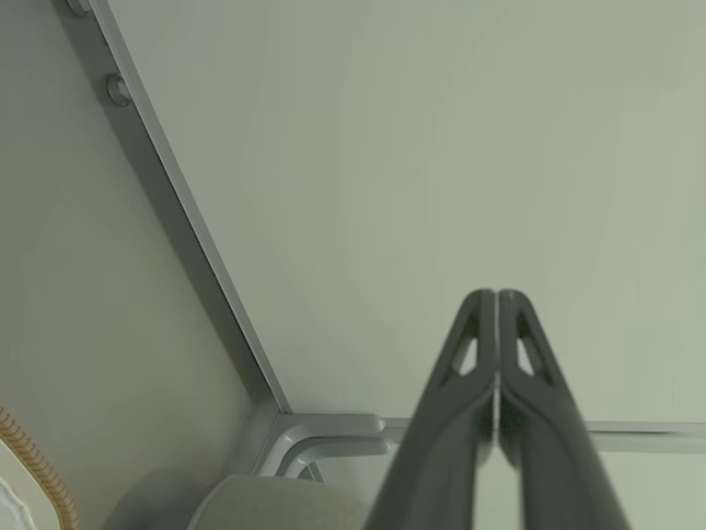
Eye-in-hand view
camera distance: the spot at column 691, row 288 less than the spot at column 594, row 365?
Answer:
yep
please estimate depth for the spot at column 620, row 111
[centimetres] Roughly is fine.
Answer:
50 cm
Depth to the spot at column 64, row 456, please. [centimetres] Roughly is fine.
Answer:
63 cm
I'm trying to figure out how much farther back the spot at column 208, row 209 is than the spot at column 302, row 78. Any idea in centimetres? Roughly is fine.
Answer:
14 cm
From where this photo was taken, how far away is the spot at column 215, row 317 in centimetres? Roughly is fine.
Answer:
89 cm
